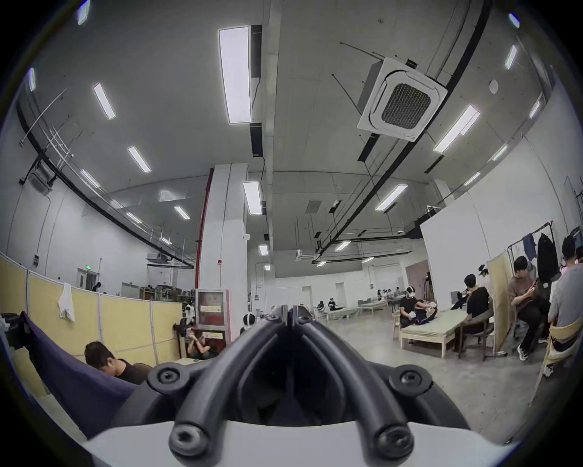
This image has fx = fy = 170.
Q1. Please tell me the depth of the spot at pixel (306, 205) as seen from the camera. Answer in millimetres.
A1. 7437 mm

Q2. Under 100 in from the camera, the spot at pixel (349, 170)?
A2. no

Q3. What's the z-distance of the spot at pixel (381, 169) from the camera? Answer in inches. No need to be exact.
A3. 208 in

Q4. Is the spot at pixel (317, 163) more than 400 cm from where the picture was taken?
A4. yes

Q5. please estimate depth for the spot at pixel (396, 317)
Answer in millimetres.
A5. 3472 mm

